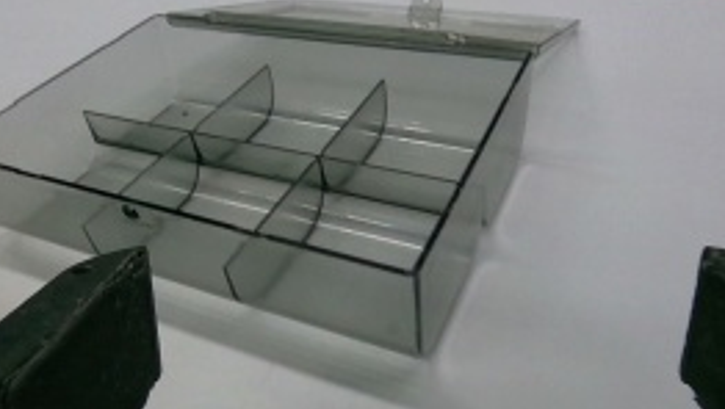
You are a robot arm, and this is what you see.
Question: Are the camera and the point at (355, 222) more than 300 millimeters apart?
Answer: No

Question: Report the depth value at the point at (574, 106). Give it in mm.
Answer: 275

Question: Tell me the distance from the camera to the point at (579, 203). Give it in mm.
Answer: 223

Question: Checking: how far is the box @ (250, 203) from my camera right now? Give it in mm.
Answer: 235

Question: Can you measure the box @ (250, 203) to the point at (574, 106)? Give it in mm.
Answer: 152

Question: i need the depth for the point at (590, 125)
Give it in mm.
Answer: 262

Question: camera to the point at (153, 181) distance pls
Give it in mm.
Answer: 240

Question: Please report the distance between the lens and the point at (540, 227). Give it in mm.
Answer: 215

